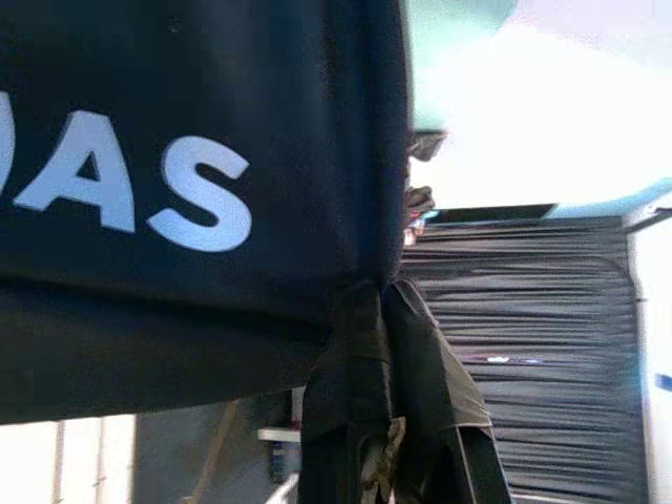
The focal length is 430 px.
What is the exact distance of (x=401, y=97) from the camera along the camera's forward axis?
9.0 cm

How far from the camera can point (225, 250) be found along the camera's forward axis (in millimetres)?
104

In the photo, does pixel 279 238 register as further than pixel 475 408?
Yes

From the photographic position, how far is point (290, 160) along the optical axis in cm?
9.9

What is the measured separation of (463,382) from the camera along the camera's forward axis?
68 millimetres

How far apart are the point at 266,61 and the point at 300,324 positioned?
0.205 feet

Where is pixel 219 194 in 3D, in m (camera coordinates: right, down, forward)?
(-0.029, -0.011, 0.103)

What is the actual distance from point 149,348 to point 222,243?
0.121 ft

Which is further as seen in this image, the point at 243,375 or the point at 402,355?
the point at 243,375

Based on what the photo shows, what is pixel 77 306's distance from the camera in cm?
11.3

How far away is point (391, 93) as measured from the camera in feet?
0.30

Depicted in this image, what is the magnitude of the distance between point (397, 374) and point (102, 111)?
97mm

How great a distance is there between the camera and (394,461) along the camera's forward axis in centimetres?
6.4

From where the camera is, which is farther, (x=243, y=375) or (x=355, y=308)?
(x=243, y=375)

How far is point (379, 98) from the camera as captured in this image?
92 millimetres

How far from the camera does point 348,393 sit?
0.209ft

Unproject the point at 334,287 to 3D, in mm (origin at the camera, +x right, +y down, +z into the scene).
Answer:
(-1, 11, 99)

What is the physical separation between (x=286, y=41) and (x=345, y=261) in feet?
0.17

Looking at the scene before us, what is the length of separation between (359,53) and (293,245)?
4.6 cm

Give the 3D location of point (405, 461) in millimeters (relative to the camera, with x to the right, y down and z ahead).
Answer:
(10, 34, 64)

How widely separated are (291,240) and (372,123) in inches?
1.32
